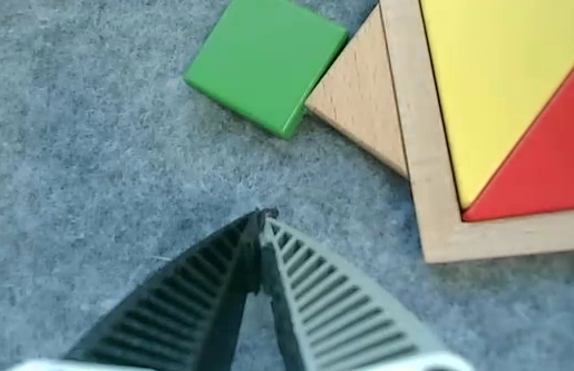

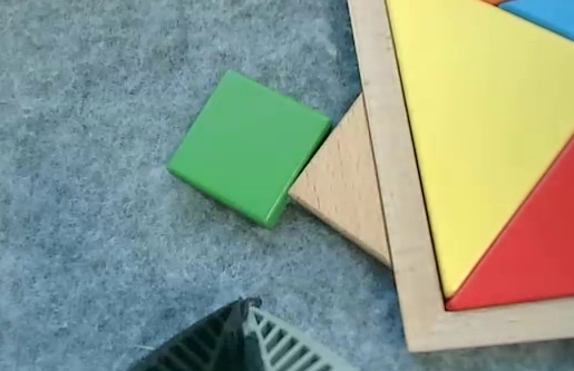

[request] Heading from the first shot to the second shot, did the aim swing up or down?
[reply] up
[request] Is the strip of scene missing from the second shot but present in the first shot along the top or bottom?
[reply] bottom
